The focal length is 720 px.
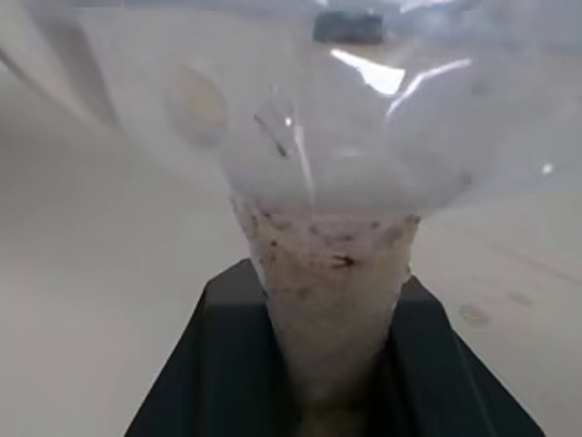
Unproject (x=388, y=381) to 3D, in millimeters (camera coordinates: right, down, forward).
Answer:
(9, 16, 69)

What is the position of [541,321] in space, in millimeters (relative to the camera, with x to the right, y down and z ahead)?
(62, 26, 184)

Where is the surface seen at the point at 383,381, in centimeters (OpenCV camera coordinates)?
(0.9, 1.6, 7.0)

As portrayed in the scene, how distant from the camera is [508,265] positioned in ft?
0.649

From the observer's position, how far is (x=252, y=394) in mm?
64

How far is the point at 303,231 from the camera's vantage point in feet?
0.199

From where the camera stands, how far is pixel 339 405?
0.239 feet

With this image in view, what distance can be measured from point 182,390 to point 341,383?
0.052ft

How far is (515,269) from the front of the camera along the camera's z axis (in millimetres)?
198

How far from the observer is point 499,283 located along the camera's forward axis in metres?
0.193

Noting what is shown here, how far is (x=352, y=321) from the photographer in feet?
0.219

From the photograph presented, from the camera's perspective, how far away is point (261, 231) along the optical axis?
0.205 feet

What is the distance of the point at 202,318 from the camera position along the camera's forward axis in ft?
0.241
